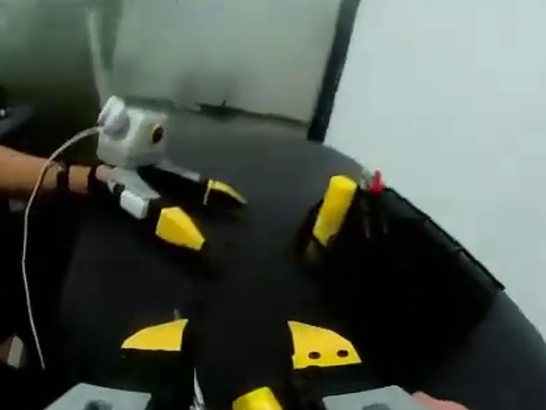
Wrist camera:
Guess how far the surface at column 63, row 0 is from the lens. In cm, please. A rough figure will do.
Approximately 49cm.
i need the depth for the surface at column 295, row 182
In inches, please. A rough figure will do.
Approximately 23in.
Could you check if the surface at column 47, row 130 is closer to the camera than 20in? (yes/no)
No.
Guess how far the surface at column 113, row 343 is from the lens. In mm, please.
Approximately 175mm.
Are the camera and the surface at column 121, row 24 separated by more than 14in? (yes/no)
Yes.
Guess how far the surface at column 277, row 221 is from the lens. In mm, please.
Approximately 425mm.
